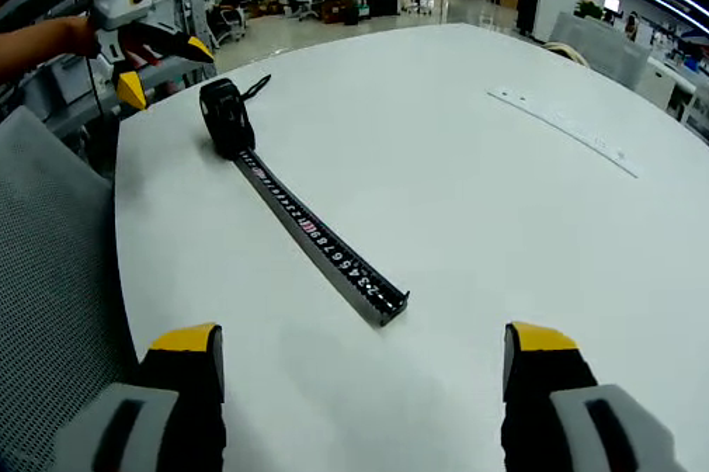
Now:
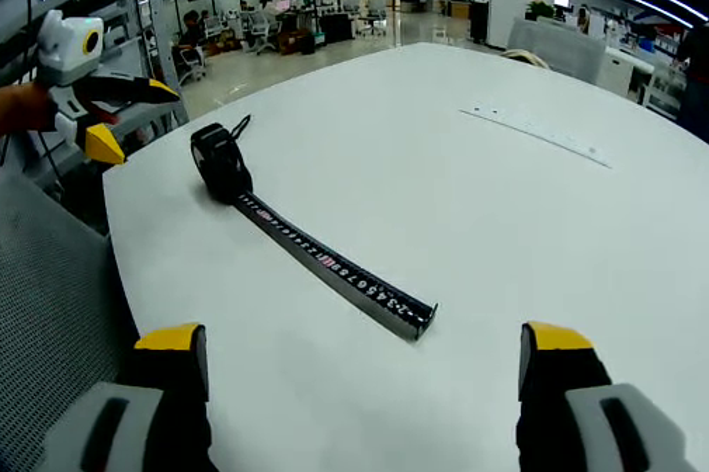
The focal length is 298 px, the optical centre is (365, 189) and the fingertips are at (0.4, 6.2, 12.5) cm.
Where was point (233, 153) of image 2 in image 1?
[237, 109]
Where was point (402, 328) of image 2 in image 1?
[368, 310]
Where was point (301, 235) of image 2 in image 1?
[289, 196]
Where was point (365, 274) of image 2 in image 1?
[343, 246]
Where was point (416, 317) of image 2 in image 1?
[385, 301]
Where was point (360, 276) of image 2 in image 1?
[337, 247]
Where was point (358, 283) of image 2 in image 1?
[334, 254]
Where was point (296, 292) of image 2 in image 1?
[273, 257]
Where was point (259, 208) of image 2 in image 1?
[255, 166]
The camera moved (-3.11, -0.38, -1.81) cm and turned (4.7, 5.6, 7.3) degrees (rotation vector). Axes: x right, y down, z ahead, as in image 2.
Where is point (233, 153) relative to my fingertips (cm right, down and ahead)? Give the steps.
In image 1: (237, 109)
Lens distortion: too large to triangulate
Depth by eye ~ 31.6 cm
Right of the camera ~ -15.1 cm
Down from the camera ~ -4.1 cm
Offset = (right, down, depth) - fingertips = (-15.1, -4.1, 31.6) - (0.4, 6.2, 12.5) = (-15.5, -10.3, 19.1) cm
Is that point where the fingertips would close? no
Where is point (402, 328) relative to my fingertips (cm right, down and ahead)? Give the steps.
In image 1: (368, 310)
Lens distortion: small
Corrected for the turn = (368, 310) rotated by (-4.7, -5.6, -7.3) degrees = (356, 340)
Parallax in x = 356 - 402 = -46 px
Pixels from centre = 356 - 365 = -9 px
Depth = (focal length * move right - pixels from centre * move ahead) / parallax = (298 * (-3.11) - (-9) * (-1.81)) / (-46) = (-926.78 - 16.29) / (-46) = -943.07 / (-46) = 20.5 cm
Right of the camera ~ 2.7 cm
Down from the camera ~ 10.4 cm
Offset = (right, down, depth) - fingertips = (2.7, 10.4, 20.5) - (0.4, 6.2, 12.5) = (2.3, 4.2, 8.0) cm
Is that point where the fingertips would close? no
